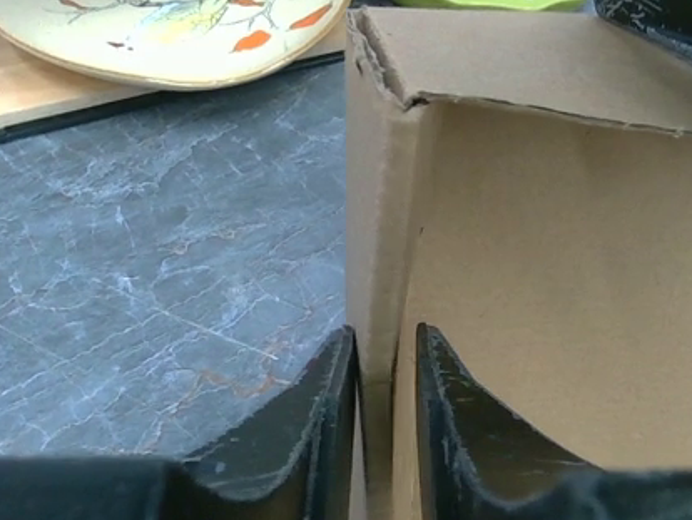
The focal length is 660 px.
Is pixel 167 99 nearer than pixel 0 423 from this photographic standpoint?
No

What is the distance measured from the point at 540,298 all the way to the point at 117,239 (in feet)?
0.676

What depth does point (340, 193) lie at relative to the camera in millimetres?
339

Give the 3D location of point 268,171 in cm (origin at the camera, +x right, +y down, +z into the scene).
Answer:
(-4.0, -4.6, 34.7)

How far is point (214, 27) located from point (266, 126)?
69 mm

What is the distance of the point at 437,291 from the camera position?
0.180 metres

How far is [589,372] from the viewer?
0.195 meters

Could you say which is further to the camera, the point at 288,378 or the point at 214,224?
the point at 214,224

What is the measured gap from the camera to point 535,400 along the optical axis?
0.198 metres

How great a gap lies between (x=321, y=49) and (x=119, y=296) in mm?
199

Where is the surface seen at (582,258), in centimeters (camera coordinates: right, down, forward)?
(6.8, 0.0, 18.4)

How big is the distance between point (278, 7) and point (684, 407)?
1.048 feet

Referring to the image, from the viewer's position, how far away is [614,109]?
0.107m

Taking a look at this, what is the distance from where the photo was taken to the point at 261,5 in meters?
0.402

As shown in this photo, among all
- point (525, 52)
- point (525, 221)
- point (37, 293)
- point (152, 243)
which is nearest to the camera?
point (525, 52)

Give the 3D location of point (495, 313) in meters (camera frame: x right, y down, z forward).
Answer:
(0.044, 0.016, 0.189)

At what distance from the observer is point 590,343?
192 mm

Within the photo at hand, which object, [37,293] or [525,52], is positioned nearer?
[525,52]

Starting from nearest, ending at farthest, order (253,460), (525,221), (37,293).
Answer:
(253,460) → (525,221) → (37,293)

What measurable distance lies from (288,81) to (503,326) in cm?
25.5

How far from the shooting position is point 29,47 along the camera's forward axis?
0.333m

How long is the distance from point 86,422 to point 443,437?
0.199 metres

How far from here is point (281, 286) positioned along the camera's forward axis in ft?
0.985
